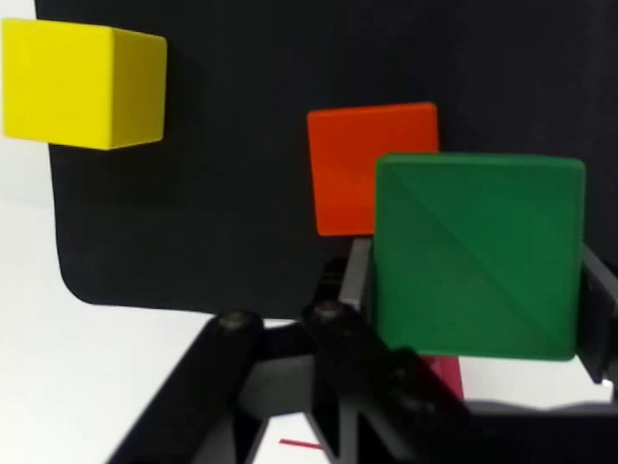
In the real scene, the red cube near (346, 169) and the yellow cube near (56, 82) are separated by 12.3 cm, point to point.
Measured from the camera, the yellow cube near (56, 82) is 25.7 cm away.
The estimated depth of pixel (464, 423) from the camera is 8.8 cm.
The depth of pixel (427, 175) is 15.1 cm.
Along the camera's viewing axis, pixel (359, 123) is 23.1 cm out.
